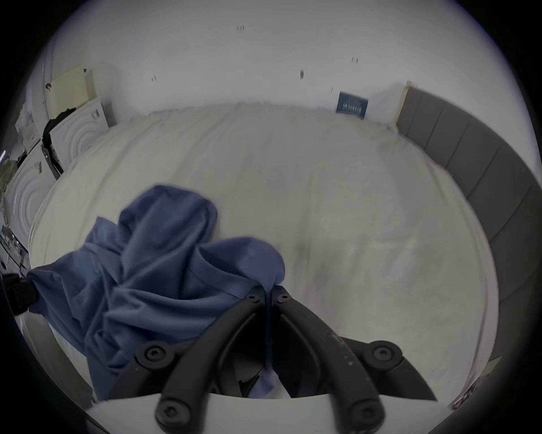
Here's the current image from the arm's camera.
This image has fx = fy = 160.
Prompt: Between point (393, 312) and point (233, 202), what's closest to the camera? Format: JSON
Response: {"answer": "point (393, 312)"}

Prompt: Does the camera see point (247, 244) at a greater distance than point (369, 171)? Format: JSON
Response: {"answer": false}

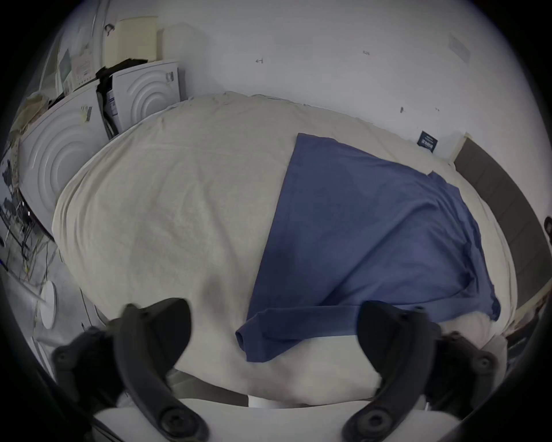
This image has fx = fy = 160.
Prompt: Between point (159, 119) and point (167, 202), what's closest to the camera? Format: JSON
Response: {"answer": "point (167, 202)"}

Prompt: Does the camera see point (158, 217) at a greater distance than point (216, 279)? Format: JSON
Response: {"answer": true}

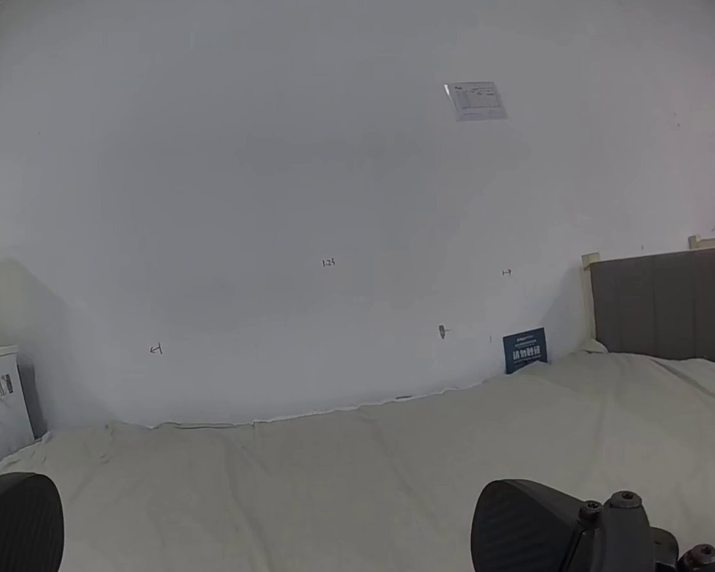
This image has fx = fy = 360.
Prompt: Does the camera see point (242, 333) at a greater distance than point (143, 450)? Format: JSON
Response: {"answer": true}

